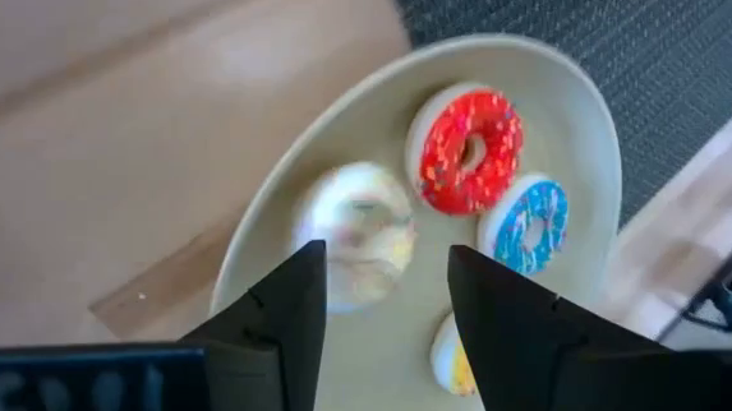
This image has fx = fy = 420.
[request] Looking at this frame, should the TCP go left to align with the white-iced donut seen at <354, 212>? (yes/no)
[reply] Yes.
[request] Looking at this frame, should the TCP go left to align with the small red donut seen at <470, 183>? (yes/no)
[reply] No.
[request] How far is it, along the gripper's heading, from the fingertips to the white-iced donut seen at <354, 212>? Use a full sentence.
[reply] Depth-wise, along the approach, the white-iced donut seen at <354, 212> lies in front of the fingers by 17 millimetres.
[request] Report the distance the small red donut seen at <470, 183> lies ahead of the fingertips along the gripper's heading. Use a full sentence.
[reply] For the fingertips to be even with the small red donut seen at <470, 183>, the arm must advance 39 millimetres.
